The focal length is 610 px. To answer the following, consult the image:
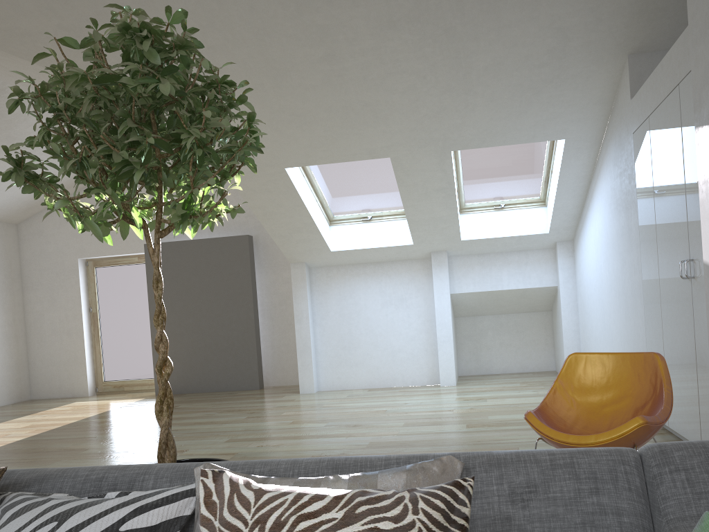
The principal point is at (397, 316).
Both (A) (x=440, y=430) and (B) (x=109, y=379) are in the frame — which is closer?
(A) (x=440, y=430)

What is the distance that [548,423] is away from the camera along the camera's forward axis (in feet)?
10.4

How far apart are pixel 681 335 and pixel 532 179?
354cm

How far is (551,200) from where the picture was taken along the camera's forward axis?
22.8 ft

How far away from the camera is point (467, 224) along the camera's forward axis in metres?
7.52

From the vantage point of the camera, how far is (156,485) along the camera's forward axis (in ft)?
4.96

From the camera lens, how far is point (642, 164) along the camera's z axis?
14.8 ft

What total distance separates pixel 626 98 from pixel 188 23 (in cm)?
333

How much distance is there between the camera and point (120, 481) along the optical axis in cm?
153

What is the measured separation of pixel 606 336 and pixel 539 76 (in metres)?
2.60

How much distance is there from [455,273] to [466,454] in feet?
21.6

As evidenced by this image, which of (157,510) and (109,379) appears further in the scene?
(109,379)

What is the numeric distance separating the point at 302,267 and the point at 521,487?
6.91 meters

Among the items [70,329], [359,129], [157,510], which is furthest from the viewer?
[70,329]

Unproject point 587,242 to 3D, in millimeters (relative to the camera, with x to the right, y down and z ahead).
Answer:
(2089, -814, 6739)

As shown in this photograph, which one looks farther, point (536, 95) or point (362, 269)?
point (362, 269)

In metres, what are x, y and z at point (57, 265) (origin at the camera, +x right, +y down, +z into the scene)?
(-5.29, -0.80, 9.59)

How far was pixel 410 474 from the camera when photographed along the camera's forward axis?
1320 mm

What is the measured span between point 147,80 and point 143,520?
111cm

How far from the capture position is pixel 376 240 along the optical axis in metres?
7.67

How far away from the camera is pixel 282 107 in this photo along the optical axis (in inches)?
205

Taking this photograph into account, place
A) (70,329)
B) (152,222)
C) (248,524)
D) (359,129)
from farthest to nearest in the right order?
(70,329) > (359,129) > (152,222) > (248,524)

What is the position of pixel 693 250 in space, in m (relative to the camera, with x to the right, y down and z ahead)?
(1.73, -0.39, 3.58)
